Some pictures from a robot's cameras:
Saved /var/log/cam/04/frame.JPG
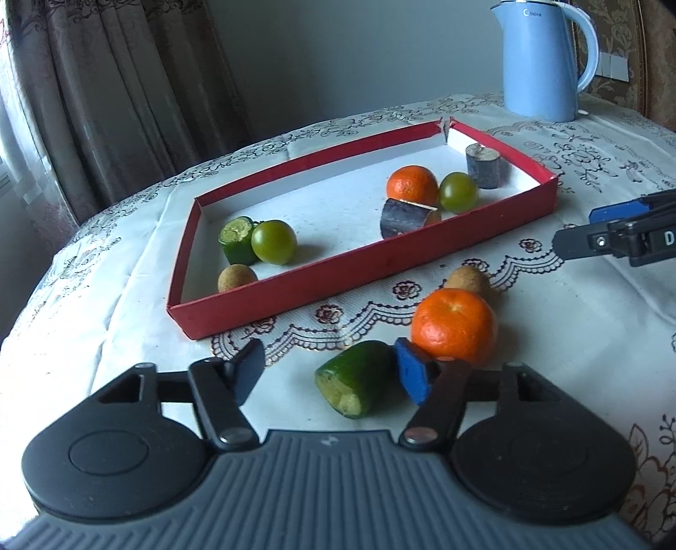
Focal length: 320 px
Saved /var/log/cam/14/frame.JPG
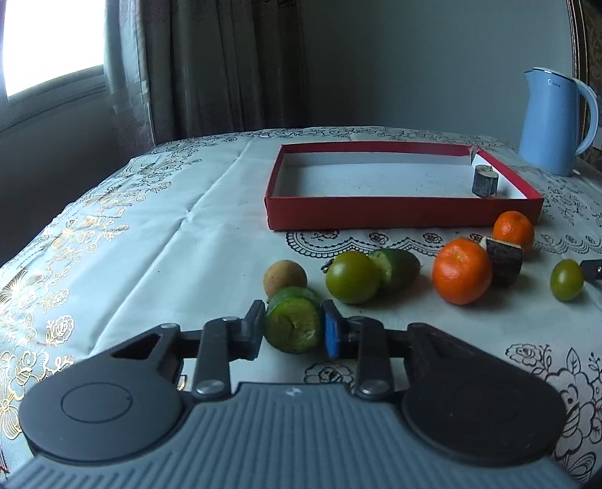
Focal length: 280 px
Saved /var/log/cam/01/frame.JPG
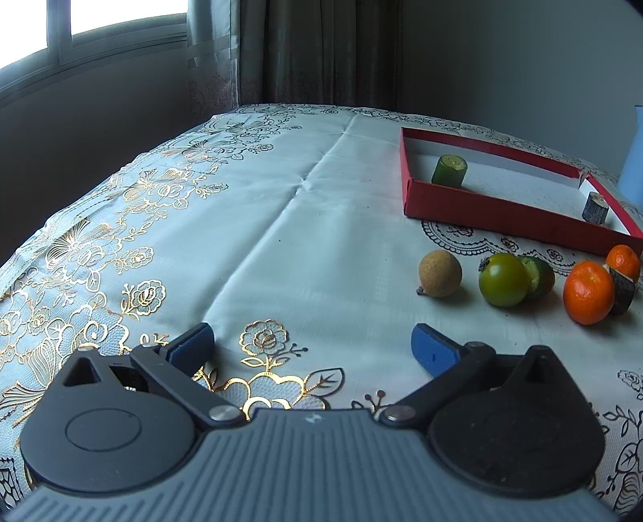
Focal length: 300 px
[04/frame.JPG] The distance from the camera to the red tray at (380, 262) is 20 cm.
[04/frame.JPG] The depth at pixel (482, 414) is 12 cm.
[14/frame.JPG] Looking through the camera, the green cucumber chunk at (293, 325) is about 13 cm away.
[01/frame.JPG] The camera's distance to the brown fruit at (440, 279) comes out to 16 cm.
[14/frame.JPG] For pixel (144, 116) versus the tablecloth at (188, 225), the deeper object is pixel (144, 116).
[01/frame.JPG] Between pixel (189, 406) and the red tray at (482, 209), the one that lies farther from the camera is the red tray at (482, 209).
